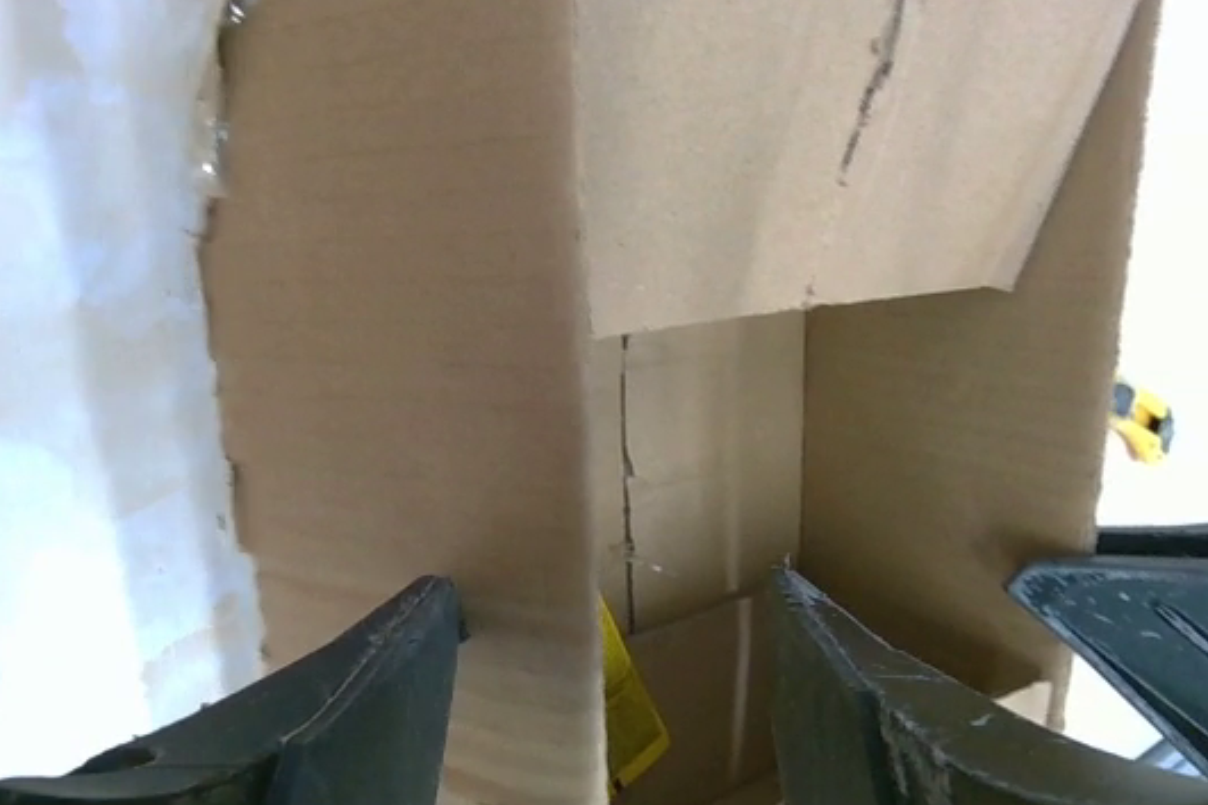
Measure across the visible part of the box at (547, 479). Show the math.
Actual size ~ 22.4 cm
Opposite edges: (237, 479), (1097, 479)
Size in the image = 1097 - 237 = 860 px
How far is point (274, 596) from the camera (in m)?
0.196
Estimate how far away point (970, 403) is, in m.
0.268
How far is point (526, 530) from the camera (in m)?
0.146
